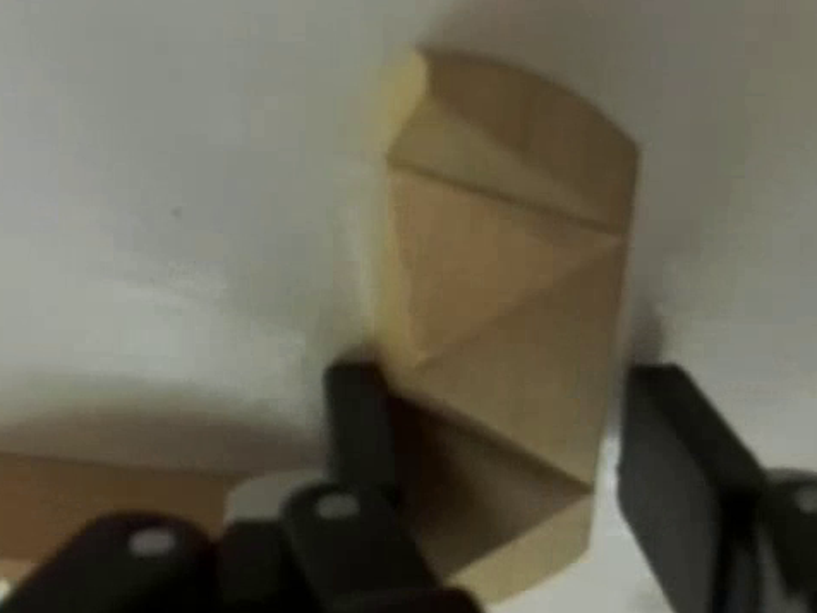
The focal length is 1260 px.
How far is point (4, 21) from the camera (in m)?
0.140
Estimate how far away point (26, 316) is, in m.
0.160
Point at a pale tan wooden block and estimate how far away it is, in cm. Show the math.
Location: (488, 126)
Edges: (386, 96), (635, 170)
Size in pixels = √((635 − 386)² + (170 − 96)²) = 260 px
True size ≈ 2.9 cm
Depth = focal length × true size ÷ size in pixels = 1260 × 2.9 ÷ 260 = 14.1 cm
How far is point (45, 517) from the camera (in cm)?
16.2
